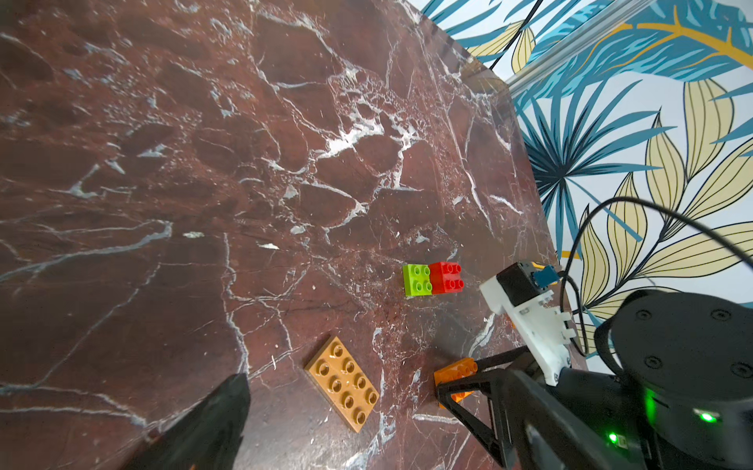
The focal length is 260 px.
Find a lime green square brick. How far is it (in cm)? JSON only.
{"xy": [417, 273], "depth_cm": 28.7}
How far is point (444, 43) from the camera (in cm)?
50.9
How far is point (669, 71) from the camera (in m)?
0.51
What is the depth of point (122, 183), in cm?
16.1
